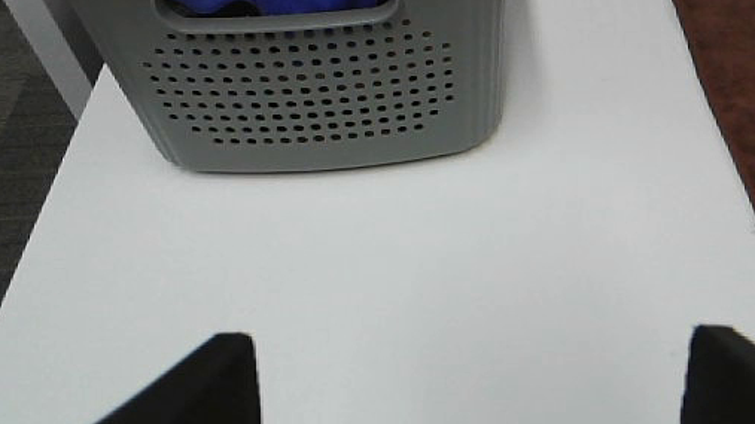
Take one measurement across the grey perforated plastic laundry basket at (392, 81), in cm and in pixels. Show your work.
Real span ≈ 21.7 cm
Edge pixels: (115, 76), (503, 3)
Span in pixels = √((503 - 115)² + (76 - 3)²) = 395 px
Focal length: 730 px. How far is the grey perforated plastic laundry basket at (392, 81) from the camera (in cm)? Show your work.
Distance from the camera = focal length × real span / span in pixels = 730 × 21.7 / 395 = 40.1 cm
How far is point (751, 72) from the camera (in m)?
0.53
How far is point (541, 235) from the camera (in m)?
0.45
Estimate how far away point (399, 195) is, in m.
0.47
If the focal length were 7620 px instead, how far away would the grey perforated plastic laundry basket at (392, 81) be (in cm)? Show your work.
Distance from the camera = focal length × real span / span in pixels = 7620 × 21.7 / 395 = 418.6 cm
